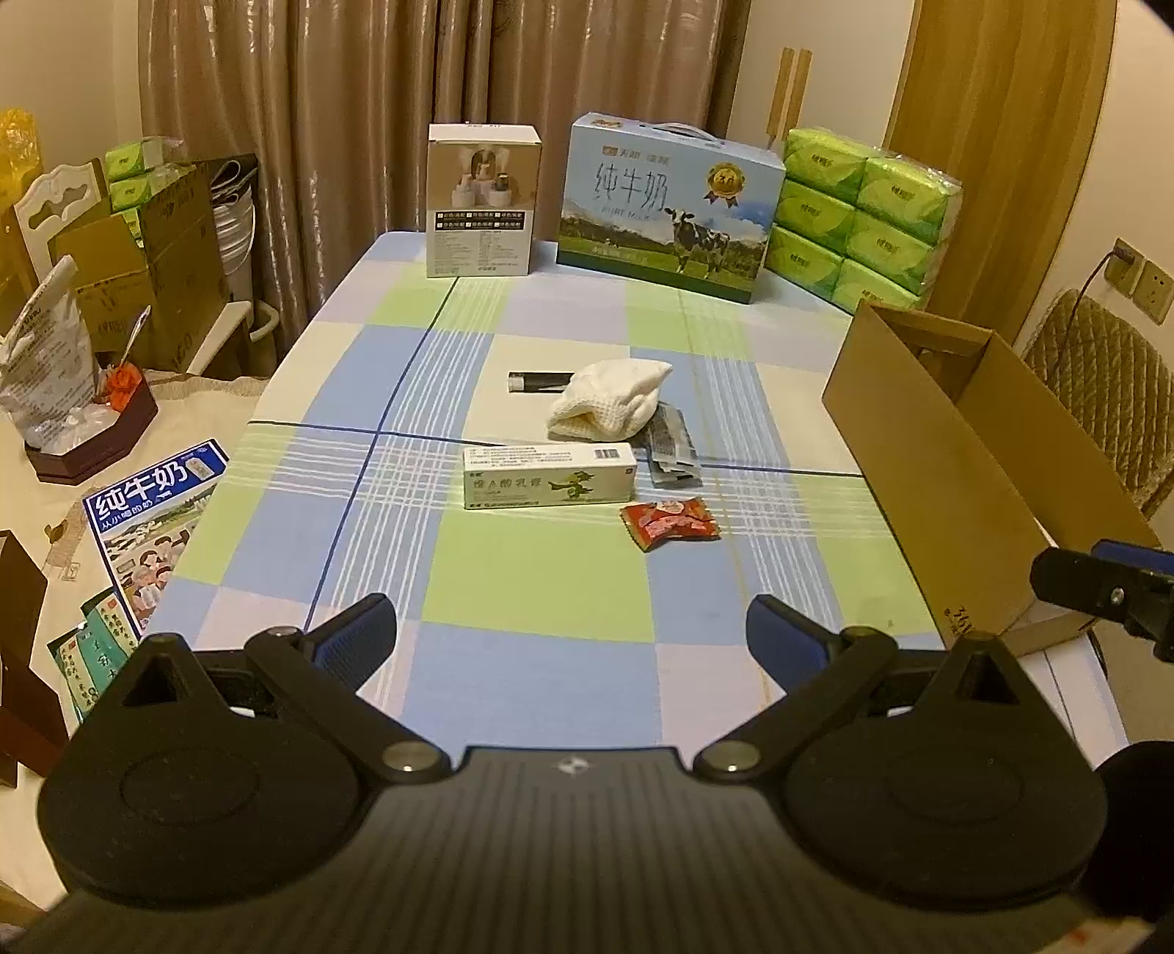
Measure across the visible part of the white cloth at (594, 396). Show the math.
Real size ~ 8.1 cm
Endpoints: (561, 393), (657, 404)
Apparent size = sqrt((657 - 561)**2 + (404 - 393)**2) = 97 px
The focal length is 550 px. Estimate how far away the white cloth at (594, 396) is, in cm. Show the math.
Depth = focal length * real size / apparent size = 550 * 8.1 / 97 = 45.9 cm
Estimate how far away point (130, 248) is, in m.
0.752
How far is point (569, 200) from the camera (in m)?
0.664
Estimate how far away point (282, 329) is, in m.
1.607
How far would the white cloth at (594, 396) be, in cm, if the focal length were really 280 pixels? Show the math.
Depth = focal length * real size / apparent size = 280 * 8.1 / 97 = 23.4 cm
